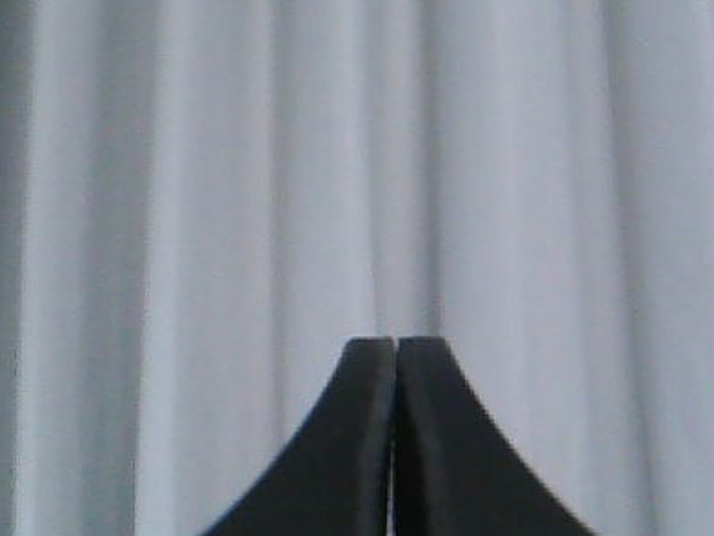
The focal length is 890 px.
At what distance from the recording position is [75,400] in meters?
0.88

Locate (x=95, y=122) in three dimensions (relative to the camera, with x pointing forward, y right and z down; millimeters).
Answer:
(884, -257, -143)

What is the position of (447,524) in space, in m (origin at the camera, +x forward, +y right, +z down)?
(0.074, 0.007, 0.020)

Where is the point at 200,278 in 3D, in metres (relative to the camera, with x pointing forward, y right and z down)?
(0.821, -0.141, 0.009)

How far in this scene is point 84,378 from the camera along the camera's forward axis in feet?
2.88

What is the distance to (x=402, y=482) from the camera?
0.10m

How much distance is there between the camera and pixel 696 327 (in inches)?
28.35

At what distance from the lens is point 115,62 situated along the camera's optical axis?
88.4cm

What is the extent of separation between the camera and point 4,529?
915 millimetres

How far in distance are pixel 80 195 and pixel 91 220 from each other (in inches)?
1.07

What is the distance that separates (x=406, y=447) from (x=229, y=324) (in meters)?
0.73

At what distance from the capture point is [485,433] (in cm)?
8.9

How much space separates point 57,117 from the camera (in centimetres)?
88.2

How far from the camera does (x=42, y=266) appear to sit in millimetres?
878

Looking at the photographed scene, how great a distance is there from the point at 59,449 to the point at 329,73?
43.3cm

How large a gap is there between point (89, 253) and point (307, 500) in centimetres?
84.4
